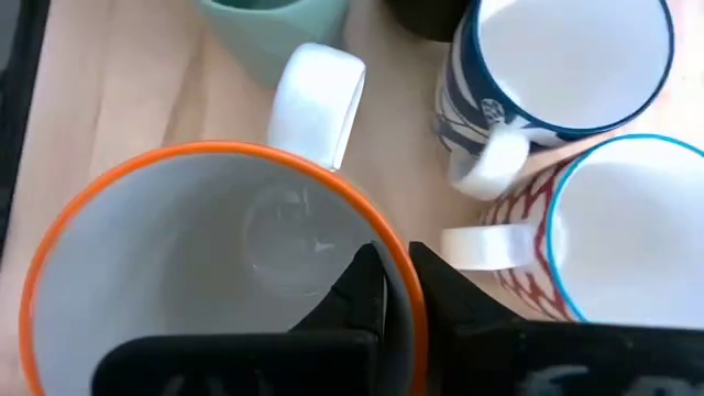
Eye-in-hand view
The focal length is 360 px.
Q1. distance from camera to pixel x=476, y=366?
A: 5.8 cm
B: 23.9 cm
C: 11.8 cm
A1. A

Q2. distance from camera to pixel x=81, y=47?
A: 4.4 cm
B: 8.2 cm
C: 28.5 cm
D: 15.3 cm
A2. C

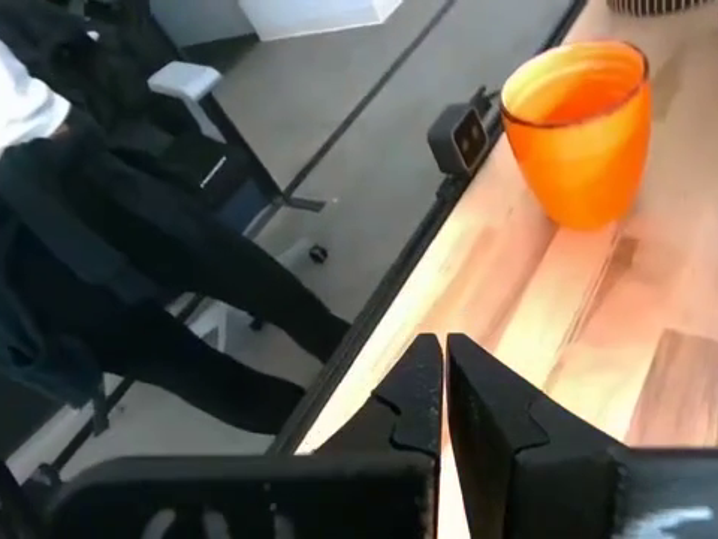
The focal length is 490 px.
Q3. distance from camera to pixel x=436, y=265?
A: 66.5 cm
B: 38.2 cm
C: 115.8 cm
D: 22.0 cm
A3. B

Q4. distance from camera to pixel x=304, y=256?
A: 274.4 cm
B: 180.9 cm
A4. B

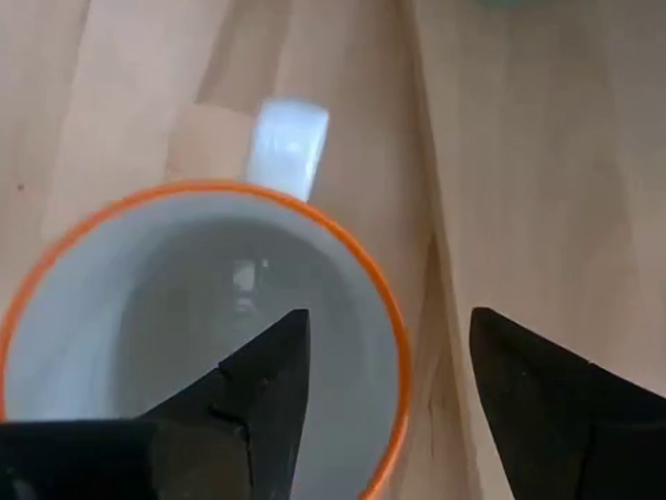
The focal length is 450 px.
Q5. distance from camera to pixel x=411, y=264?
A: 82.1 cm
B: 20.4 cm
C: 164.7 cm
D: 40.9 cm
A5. B

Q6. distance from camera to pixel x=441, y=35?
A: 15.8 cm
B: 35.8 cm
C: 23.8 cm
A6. A

